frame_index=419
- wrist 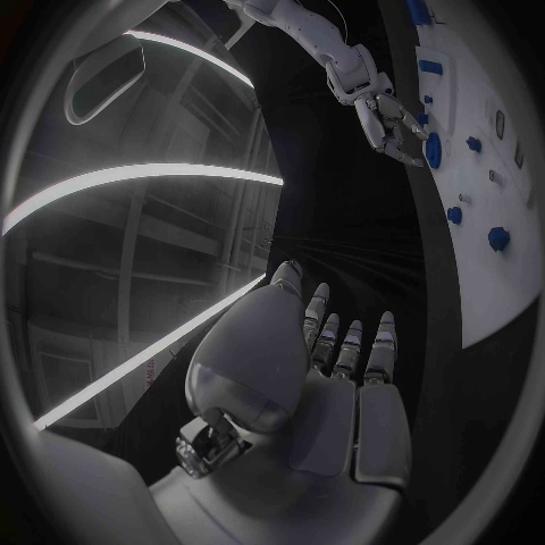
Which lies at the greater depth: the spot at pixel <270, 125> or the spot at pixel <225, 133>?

The spot at pixel <225, 133>.

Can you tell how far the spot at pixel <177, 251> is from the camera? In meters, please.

2.08 m.

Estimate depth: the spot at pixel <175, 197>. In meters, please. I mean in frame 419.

1.92 m.

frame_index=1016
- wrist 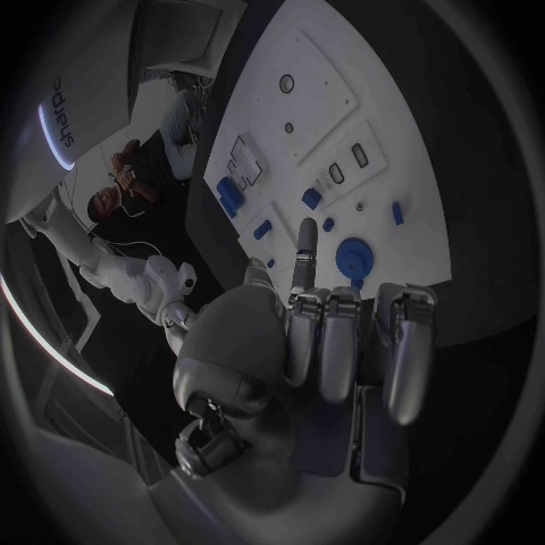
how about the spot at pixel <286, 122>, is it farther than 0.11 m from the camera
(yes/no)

Yes.

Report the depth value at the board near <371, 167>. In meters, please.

0.14 m.

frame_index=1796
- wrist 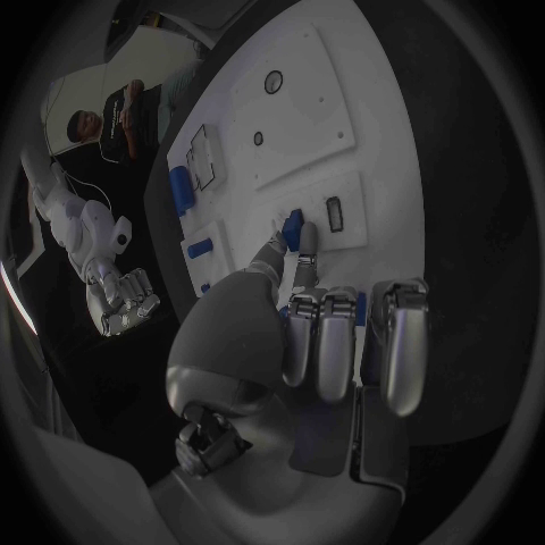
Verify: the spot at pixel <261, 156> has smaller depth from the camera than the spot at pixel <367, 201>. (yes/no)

No.

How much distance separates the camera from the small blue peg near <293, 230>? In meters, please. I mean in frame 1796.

0.12 m.

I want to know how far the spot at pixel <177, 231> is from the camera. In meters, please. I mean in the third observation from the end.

1.86 m.

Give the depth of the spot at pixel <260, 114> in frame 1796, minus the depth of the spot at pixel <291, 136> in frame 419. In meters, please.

-1.11 m.

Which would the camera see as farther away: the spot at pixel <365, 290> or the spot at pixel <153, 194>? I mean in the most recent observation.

The spot at pixel <153, 194>.

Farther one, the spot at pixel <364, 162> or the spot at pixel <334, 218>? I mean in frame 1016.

The spot at pixel <334, 218>.

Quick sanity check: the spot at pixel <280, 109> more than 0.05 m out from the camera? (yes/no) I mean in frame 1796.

Yes.

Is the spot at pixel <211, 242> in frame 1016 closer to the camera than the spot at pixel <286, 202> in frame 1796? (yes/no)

No.

